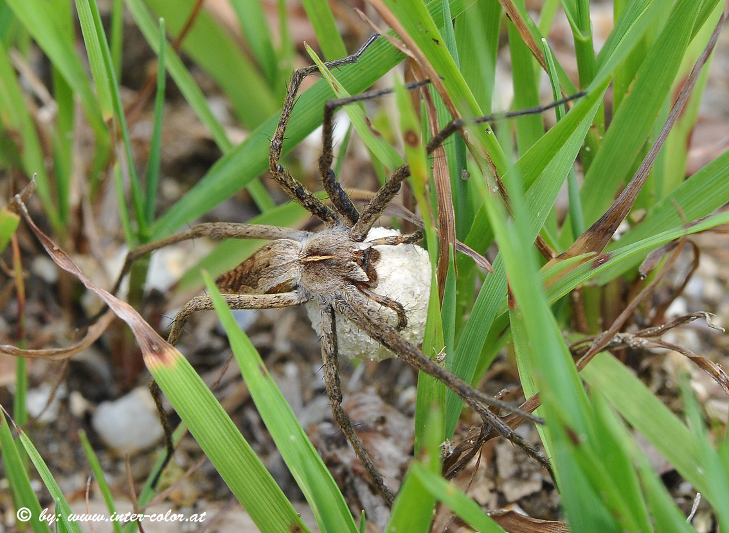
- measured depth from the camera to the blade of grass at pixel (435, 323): 53 millimeters
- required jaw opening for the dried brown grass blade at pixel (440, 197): 1 millimeter
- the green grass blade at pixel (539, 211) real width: 4 millimeters
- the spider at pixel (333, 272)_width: 34 millimeters
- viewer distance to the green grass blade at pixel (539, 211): 55 millimeters
